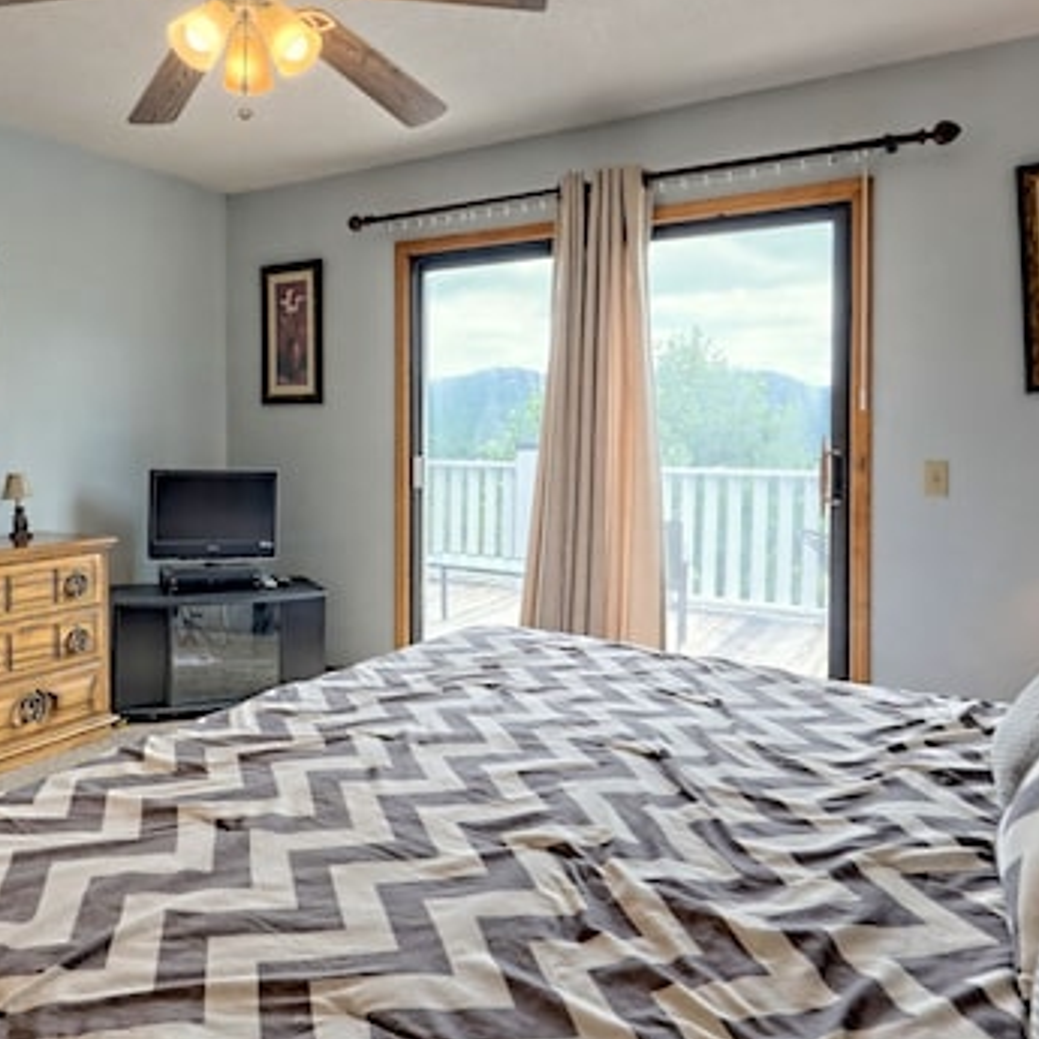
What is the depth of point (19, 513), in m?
3.598
